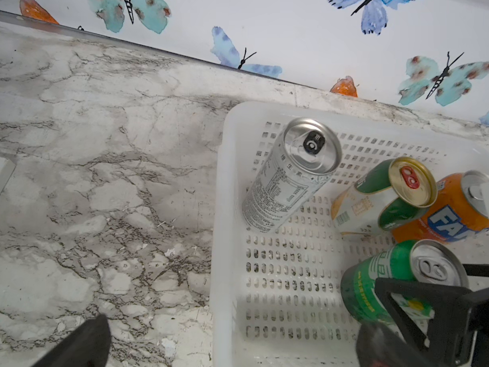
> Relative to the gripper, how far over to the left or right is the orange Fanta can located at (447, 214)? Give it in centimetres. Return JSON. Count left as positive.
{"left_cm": -23.0}
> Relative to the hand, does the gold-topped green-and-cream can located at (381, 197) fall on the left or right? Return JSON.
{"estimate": "right"}
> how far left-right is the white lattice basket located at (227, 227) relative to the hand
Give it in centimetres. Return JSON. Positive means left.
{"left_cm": 0.4}
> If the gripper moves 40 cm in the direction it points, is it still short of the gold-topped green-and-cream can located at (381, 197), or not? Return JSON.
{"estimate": false}
